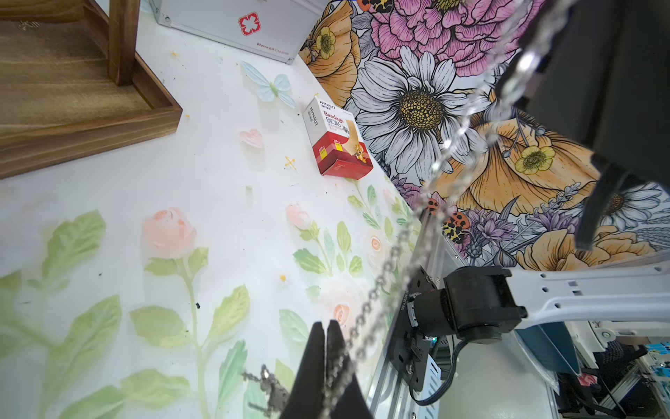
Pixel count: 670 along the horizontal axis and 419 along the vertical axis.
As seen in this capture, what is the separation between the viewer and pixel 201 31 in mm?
372

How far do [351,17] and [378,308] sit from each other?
593 millimetres

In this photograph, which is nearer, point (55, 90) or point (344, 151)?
point (55, 90)

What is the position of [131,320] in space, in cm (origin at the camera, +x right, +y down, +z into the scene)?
(-15.6, 8.8, 18.7)

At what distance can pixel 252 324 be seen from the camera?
9.48 inches

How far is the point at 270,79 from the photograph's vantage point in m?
0.452

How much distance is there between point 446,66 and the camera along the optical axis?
50.5 centimetres

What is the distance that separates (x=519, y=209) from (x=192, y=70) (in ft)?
2.305

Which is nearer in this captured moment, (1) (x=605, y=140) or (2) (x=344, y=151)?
(1) (x=605, y=140)

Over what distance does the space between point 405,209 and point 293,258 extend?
1.153 ft

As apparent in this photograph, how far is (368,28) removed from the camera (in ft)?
1.787

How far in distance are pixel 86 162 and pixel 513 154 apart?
0.694 meters

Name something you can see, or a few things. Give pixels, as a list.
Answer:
- necklace (384, 280)

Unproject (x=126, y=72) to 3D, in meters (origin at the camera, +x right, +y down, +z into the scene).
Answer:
(-0.216, -0.131, 0.252)

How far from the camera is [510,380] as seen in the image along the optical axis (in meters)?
0.524

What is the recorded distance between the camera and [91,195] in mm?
206

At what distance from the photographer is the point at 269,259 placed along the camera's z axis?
0.284 meters

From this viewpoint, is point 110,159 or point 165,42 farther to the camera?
point 165,42
